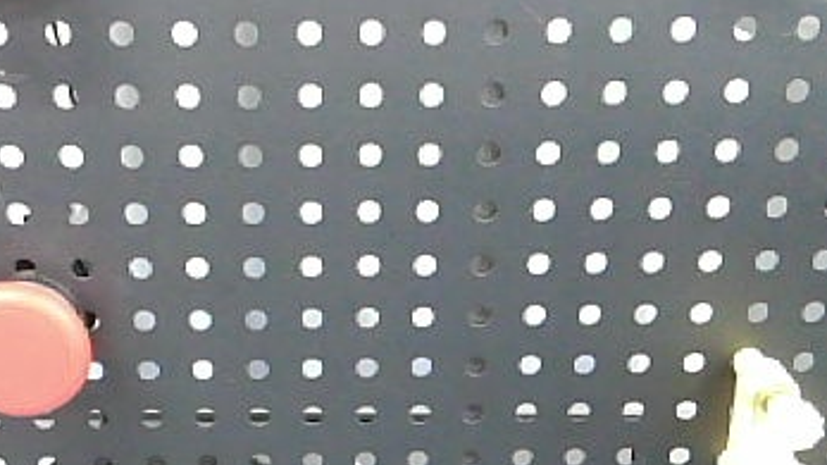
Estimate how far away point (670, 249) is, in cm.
32.4
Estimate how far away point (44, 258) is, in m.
0.321
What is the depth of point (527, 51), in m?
0.300
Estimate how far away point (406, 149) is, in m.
0.311
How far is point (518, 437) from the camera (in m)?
0.350
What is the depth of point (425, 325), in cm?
33.5
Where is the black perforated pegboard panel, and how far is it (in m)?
(139, 394), 0.342 m
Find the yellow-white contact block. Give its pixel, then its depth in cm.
(773, 423), 30.9 cm
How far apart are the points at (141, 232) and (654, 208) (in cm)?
14.0
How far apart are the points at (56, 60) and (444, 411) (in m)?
0.145
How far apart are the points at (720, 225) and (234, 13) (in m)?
0.143
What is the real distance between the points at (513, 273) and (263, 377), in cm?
7.8
